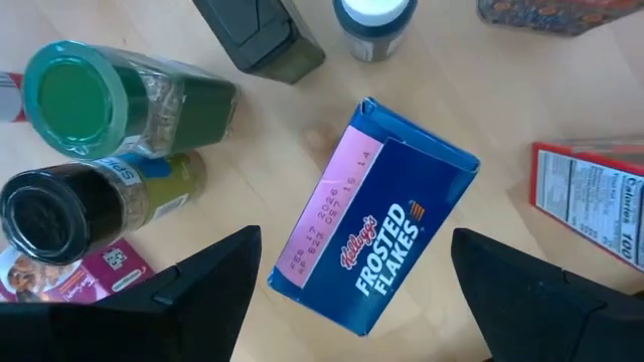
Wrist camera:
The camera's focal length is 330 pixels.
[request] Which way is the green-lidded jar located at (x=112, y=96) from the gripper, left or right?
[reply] left
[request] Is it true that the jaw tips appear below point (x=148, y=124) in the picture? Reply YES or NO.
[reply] YES
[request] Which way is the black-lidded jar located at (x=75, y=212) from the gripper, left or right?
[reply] left
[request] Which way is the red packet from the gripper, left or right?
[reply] right
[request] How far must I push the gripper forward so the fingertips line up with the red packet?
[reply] 4.2 centimetres
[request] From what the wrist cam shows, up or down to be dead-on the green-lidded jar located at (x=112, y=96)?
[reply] up
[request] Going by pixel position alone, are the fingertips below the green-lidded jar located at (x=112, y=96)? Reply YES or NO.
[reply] YES
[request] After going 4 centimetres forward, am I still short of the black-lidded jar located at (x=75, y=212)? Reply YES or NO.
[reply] NO
